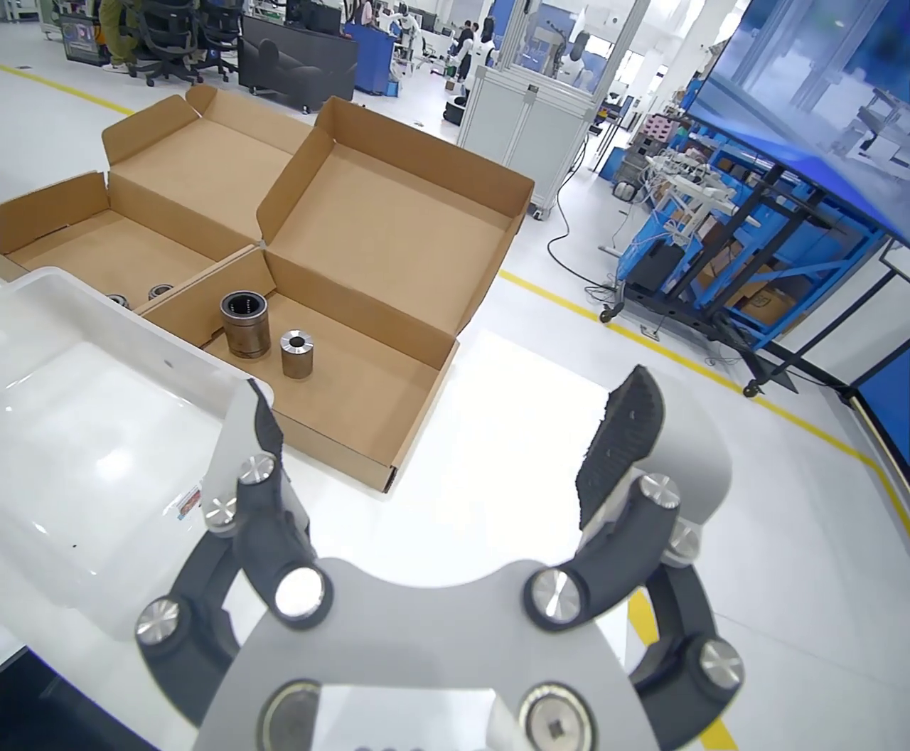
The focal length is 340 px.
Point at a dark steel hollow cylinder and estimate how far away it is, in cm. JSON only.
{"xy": [244, 311], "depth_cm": 41.6}
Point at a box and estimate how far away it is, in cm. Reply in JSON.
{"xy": [210, 152], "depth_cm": 55.8}
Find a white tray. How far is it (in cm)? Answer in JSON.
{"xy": [111, 410], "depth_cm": 34.4}
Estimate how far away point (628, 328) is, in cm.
193.1
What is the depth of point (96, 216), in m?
0.51
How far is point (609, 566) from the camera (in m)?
0.06
